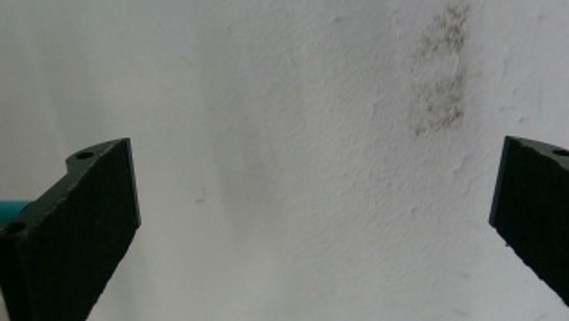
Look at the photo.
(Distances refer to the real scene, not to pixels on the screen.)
> The spot at pixel [6, 191] from the spot at pixel [383, 78], distance? Reply in plain English.
About 7.2 in, straight-line.
> The spot at pixel [78, 75] from the spot at pixel [453, 44], distance? Reply in plain English.
About 6.1 in, straight-line.
> The spot at pixel [127, 58] from the spot at pixel [163, 53], distance? Reply in plain English.
About 0.6 in, straight-line.
> distance from camera to the spot at pixel [22, 22]? Reply in plain English.
The spot at pixel [22, 22] sits about 6.0 in away.
